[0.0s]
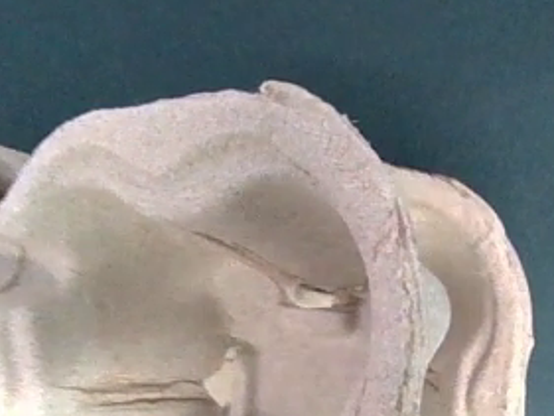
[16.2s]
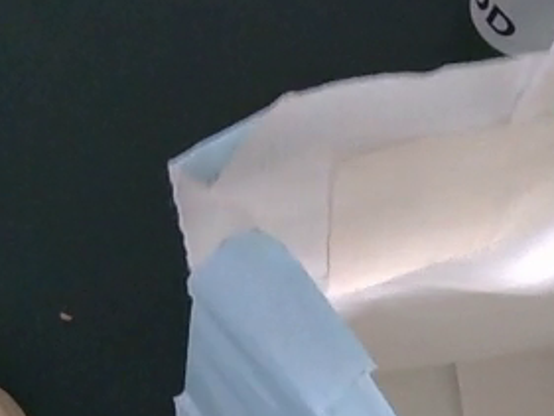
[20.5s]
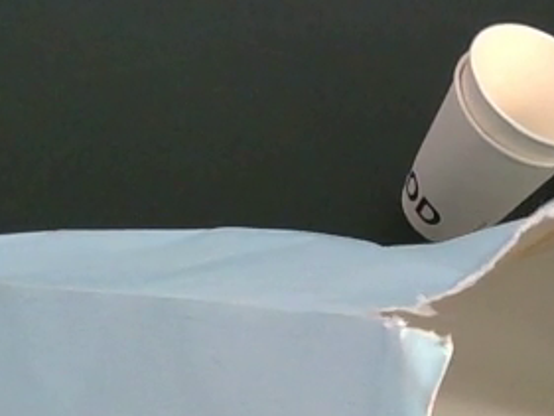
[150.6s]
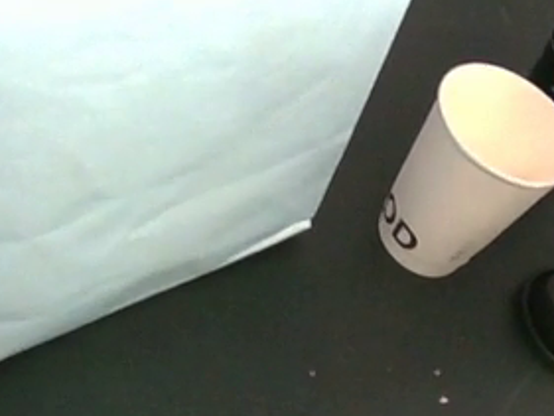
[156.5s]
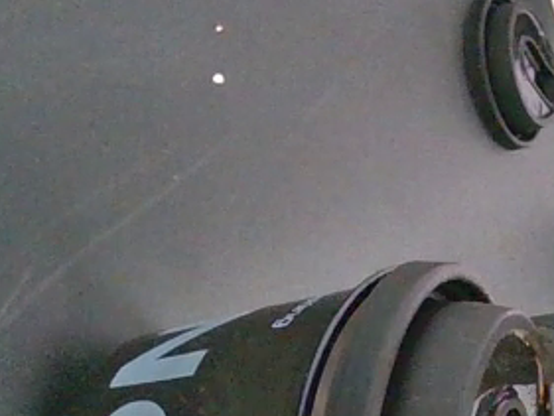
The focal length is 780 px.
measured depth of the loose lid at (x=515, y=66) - 41.2 centimetres.
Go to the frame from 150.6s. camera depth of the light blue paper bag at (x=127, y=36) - 24.4 centimetres.
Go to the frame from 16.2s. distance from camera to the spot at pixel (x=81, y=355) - 36.4 centimetres.
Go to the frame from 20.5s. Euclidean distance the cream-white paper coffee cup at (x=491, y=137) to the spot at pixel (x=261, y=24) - 22.4 centimetres.
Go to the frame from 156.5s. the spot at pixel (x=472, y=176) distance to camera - 40.1 centimetres.
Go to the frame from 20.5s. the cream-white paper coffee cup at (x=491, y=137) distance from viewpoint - 40.9 centimetres.
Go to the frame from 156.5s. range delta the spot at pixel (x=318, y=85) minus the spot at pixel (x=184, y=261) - 6.7 centimetres.
